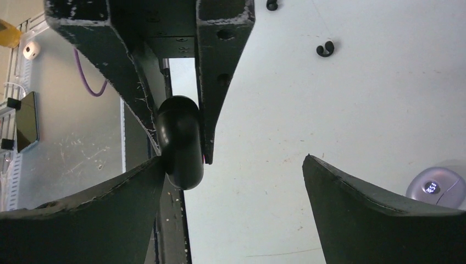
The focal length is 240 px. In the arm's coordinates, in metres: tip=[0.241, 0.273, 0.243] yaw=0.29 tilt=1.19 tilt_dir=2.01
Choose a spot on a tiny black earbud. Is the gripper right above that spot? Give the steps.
Tiny black earbud: at (329, 44)
Where the gripper would land: (285, 184)
Gap right in the image ≈ 0.084 m
Gap up in the image ≈ 0.214 m
Image right, in the arm's axes = (cos(yaw), sin(yaw)) = (cos(0.29), sin(0.29)) = (0.958, 0.286)
Image up, in the arm's axes = (-sin(yaw), cos(yaw)) = (-0.286, 0.958)
Move = gap right · image right + gap up · image up = 0.084 · (0.958, 0.286) + 0.214 · (-0.286, 0.958) = (0.019, 0.229) m
Target = tip + move = (0.241, 0.273) + (0.019, 0.229) = (0.260, 0.502) m
Length of the move = √(0.019² + 0.229²) = 0.230 m
Lined up (within 0.02 m)? 0.230 ≥ 0.02, so no
